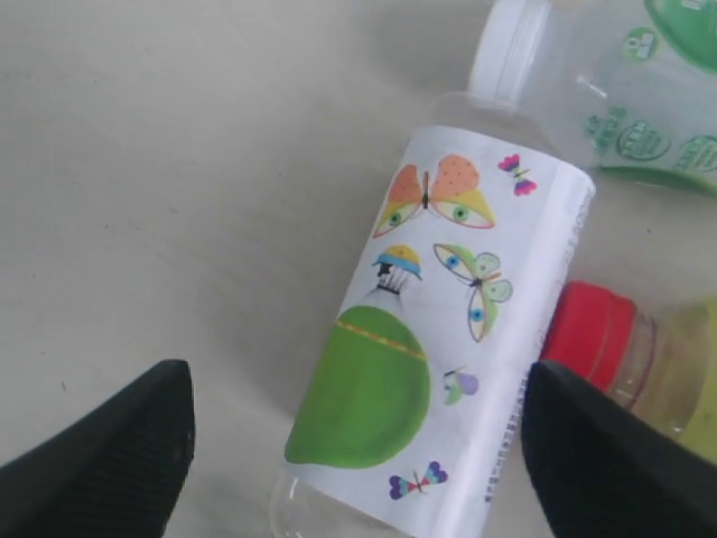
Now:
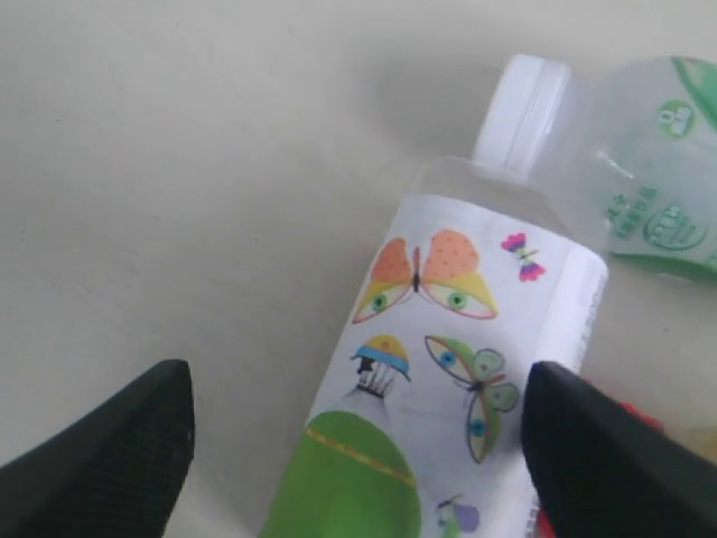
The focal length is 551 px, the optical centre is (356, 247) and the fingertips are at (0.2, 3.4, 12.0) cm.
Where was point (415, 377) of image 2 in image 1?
[425, 277]
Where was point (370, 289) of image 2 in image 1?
[387, 209]
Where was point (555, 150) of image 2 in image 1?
[539, 79]
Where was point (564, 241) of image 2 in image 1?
[553, 160]
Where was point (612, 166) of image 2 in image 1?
[590, 89]
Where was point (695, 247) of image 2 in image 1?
[661, 156]
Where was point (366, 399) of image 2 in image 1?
[385, 295]
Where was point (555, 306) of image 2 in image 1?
[544, 216]
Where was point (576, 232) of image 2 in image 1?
[564, 152]
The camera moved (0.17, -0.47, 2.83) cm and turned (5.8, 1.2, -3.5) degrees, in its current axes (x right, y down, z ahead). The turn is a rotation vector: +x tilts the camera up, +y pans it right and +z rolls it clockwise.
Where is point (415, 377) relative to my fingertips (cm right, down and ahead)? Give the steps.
Same point in image 1: (425, 277)
Lens distortion: small
With the camera's turn undone = (425, 277) rotated by (-5.8, -1.2, 3.5) degrees = (410, 337)
Parallax in y = 337 - 377 = -40 px
Pixels from centre = 337 - 247 = 90 px
Depth = (focal length * move down - pixels from centre * move ahead) / parallax = (551 * (-0.47) - 90 * 2.83) / (-40) = (-258.97 - 254.7) / (-40) = -513.67 / (-40) = 12.8 cm
Right of the camera = (x - centre x) * depth / focal length = (415 - 356) * 12.8 / 551 = 1.4 cm
Down from the camera = (y - centre y) * depth / focal length = (377 - 247) * 12.8 / 551 = 3.0 cm
From the fingertips = (right, down, depth) - fingertips = (1.4, 3.0, 12.8) - (0.2, 3.4, 12.0) = (1.2, -0.4, 0.8) cm
Between the fingers? maybe
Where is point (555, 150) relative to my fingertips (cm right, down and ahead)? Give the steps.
Same point in image 1: (539, 79)
Lens distortion: small
With the camera's turn undone = (539, 79) rotated by (-5.8, -1.2, 3.5) degrees = (530, 150)
Parallax in x = 530 - 555 = -25 px
Pixels from centre = 530 - 356 = 174 px
Depth = (focal length * move right - pixels from centre * move ahead) / parallax = (551 * 0.17 - 174 * 2.83) / (-25) = (93.67 - 492.42) / (-25) = -398.75 / (-25) = 15.9 cm
Right of the camera = (x - centre x) * depth / focal length = (555 - 356) * 15.9 / 551 = 5.7 cm
Down from the camera = (y - centre y) * depth / focal length = (150 - 247) * 15.9 / 551 = -2.8 cm
From the fingertips = (right, down, depth) - fingertips = (5.7, -2.8, 15.9) - (0.2, 3.4, 12.0) = (5.5, -6.2, 3.9) cm
Between the fingers? no
